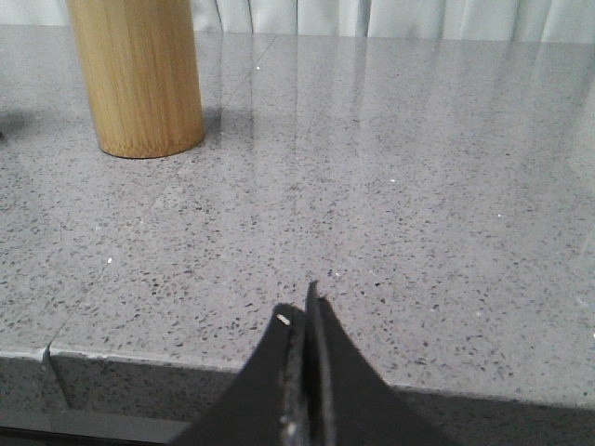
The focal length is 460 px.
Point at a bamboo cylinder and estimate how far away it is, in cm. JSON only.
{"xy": [135, 44], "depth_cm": 29.2}
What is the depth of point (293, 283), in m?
0.220
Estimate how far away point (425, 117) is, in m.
0.413
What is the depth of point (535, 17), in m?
0.675
